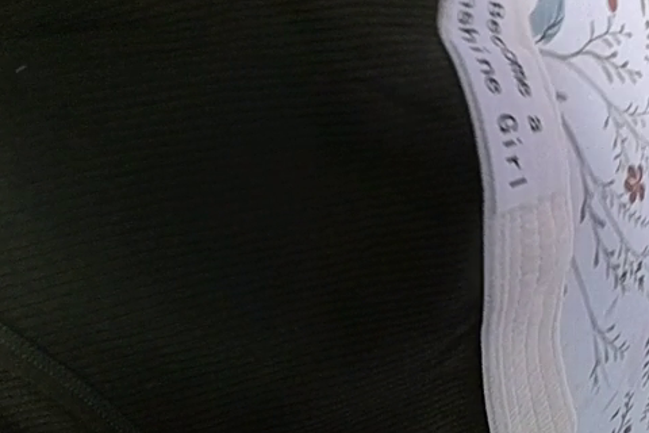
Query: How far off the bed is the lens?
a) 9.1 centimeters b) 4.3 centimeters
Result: a)
